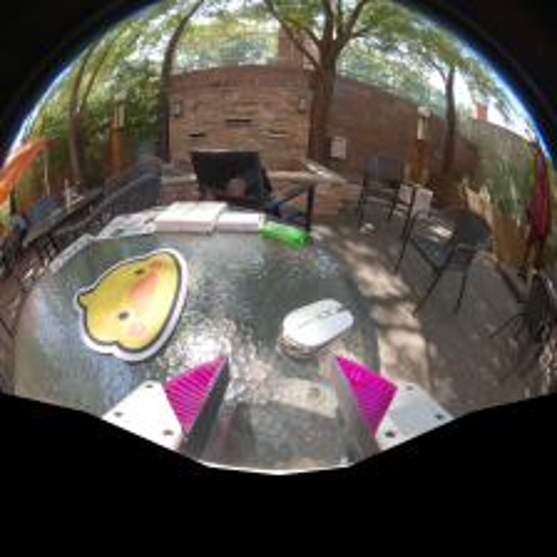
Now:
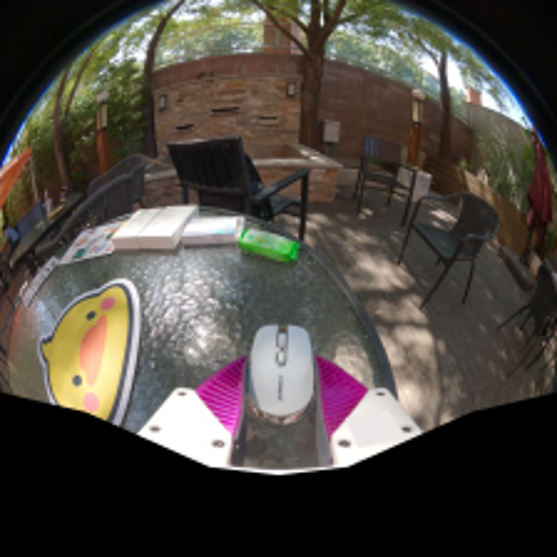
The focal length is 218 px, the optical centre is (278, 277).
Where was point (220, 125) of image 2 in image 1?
[232, 136]
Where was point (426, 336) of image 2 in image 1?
[418, 340]
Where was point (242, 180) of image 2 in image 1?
[257, 188]
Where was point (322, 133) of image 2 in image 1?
[329, 148]
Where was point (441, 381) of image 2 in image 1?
[432, 381]
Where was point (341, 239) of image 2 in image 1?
[342, 250]
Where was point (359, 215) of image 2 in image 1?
[360, 228]
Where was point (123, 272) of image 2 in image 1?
[167, 245]
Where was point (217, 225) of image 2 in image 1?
[244, 217]
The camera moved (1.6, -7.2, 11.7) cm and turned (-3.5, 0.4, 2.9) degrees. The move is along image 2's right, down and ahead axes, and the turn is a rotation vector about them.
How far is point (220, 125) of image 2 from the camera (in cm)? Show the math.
Match in image 1: (232, 136)
Lens distortion: too large to triangulate
Estimated depth ~ 294.3 cm
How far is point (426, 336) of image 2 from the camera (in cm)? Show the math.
Match in image 1: (418, 340)
Lens distortion: too large to triangulate
Estimated depth ~ 103.7 cm
